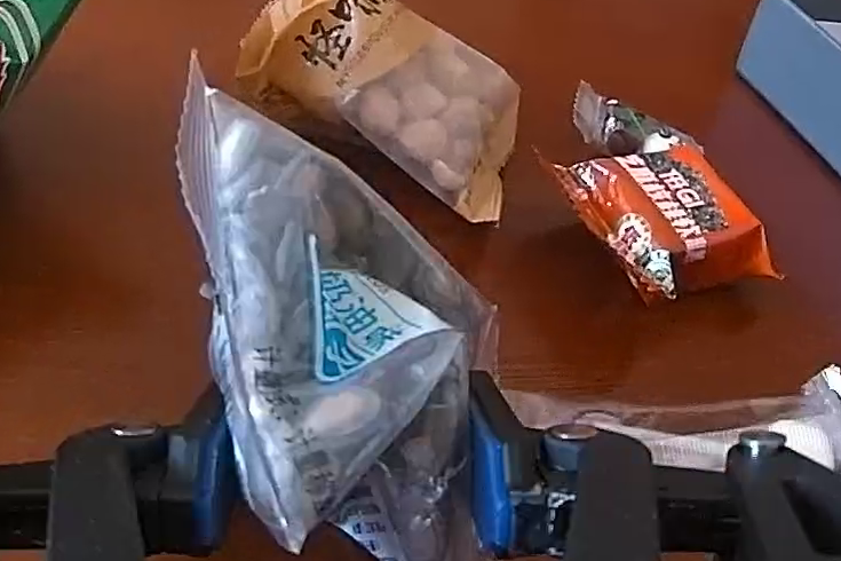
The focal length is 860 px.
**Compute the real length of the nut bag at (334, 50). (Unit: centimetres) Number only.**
7.6

